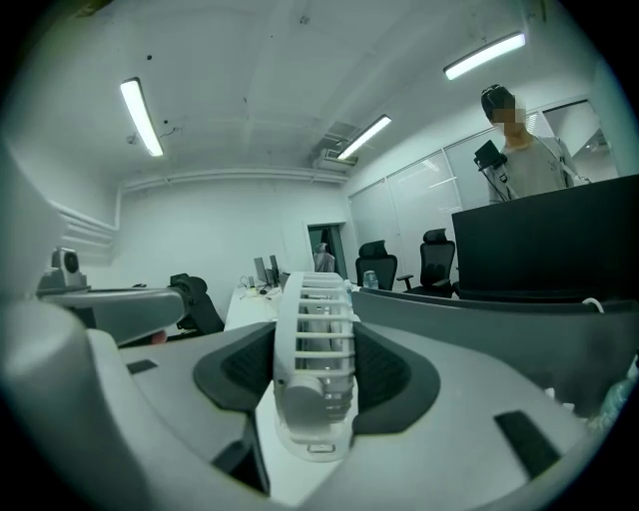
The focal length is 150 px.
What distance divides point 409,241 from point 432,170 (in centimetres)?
125.7

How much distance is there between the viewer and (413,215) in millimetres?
2325

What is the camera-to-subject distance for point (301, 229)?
3235 mm

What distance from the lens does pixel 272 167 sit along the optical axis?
101.93 inches

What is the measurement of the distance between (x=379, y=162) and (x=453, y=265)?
2.316m

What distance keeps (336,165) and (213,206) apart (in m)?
2.725

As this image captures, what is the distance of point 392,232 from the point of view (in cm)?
275.0

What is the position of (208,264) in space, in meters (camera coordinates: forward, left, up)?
(2.316, 1.951, -0.237)

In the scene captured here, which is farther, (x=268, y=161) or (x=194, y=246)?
(x=268, y=161)

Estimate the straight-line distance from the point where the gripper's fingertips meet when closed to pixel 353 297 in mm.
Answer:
464

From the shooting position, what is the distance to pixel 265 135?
7.572 feet

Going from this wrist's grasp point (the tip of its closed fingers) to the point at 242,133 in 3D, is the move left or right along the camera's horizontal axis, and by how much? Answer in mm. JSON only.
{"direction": "left", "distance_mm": 1262}

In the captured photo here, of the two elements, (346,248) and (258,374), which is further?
(346,248)

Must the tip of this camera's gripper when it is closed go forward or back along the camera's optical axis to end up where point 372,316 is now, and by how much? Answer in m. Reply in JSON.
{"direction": "forward", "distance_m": 0.354}

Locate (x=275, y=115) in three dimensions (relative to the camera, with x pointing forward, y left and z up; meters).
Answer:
(1.984, 0.737, 2.313)

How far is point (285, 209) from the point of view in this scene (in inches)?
121.55

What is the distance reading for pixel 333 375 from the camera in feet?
0.255

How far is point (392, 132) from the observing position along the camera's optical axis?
2.205 m

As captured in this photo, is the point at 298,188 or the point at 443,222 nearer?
the point at 443,222

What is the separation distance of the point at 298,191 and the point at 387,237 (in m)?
2.182

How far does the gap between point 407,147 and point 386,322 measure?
2945mm

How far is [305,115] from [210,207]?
7.842 ft

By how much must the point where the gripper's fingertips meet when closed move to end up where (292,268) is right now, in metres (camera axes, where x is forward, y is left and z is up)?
(2.959, 0.541, -0.306)

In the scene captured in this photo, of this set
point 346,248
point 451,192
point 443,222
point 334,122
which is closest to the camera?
point 451,192

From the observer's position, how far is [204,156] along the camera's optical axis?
2.247 meters

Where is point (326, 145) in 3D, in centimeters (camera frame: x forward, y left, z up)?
(299.7, -19.0, 240.9)

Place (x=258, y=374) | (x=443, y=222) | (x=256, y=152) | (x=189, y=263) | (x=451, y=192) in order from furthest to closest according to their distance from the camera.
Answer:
(x=256, y=152) → (x=189, y=263) → (x=443, y=222) → (x=451, y=192) → (x=258, y=374)
